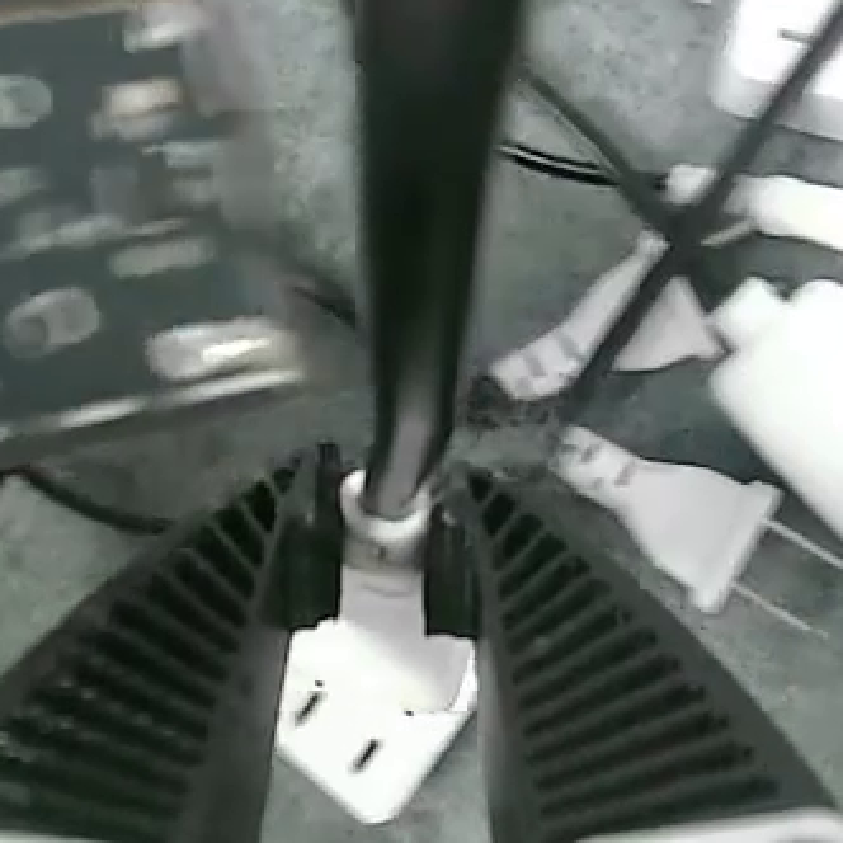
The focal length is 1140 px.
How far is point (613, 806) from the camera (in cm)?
8.2
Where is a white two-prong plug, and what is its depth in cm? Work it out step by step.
Location: (699, 521)
Opposite edges: (678, 581), (711, 472)
Size in pixels = sqrt((711 - 678)^2 + (581 - 472)^2) = 114 px
Physical size ≈ 2.0 cm
Distance = focal length * physical size / size in pixels = 1140 * 2.0 / 114 = 20.0 cm
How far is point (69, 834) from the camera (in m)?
0.077
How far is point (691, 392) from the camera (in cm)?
21.1
